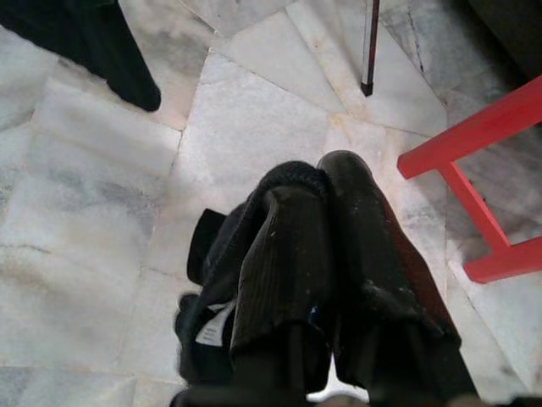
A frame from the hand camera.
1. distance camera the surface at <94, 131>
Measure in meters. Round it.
0.73
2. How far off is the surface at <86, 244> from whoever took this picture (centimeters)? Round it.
66
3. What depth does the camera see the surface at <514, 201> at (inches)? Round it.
34
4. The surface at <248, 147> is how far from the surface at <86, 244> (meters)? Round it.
0.38
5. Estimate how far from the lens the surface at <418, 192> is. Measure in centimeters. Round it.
82
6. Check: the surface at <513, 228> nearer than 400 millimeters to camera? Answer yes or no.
No.
